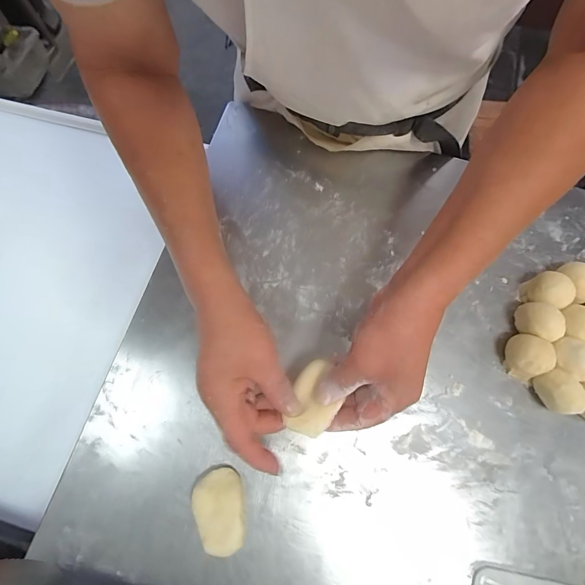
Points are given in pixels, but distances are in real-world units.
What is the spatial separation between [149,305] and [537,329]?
16.44 inches

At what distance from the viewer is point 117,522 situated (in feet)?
1.01

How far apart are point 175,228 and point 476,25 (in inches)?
10.47

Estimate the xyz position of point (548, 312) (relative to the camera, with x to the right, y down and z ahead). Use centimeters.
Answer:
(26.7, 2.1, 34.6)

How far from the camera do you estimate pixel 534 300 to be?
1.202ft

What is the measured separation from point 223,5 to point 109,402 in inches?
14.26

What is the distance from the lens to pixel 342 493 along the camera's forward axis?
1.060 feet

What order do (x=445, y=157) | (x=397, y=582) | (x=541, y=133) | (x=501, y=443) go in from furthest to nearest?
(x=445, y=157)
(x=501, y=443)
(x=397, y=582)
(x=541, y=133)

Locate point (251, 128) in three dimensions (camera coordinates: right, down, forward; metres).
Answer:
(-0.056, -0.222, 0.444)

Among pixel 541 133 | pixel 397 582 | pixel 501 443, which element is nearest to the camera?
pixel 541 133

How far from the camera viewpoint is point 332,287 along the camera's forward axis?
1.271ft

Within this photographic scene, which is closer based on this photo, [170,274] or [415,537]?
[415,537]

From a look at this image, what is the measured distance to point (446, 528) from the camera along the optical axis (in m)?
0.31

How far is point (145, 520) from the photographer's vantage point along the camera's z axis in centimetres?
31.1

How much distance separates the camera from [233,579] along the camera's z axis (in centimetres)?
30.3

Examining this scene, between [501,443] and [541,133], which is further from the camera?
[501,443]

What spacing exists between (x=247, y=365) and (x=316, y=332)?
0.391 ft

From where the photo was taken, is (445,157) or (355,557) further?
(445,157)

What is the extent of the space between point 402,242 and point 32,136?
30.70 inches

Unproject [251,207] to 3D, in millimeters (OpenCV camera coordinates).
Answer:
(-52, -107, 414)

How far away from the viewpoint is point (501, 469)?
1.069 feet

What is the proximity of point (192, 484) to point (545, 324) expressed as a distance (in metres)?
0.39

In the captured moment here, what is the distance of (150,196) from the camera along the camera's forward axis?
0.31 meters
